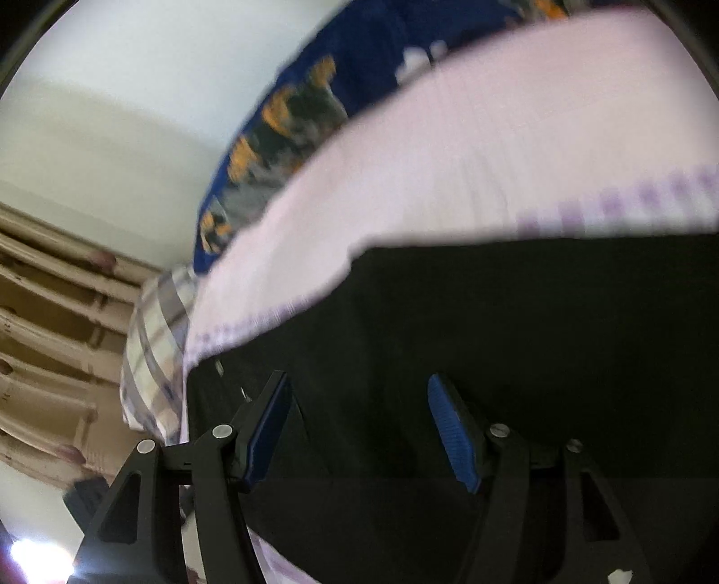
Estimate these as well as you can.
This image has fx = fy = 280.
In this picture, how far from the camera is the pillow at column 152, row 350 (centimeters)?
56.5 centimeters

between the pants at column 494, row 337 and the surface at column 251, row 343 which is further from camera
The surface at column 251, row 343

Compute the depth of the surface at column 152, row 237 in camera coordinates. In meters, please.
0.719 meters

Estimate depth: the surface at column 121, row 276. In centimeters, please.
78.7 centimeters

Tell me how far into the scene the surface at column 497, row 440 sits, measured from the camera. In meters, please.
0.069 meters

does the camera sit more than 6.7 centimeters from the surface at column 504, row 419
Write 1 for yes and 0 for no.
1

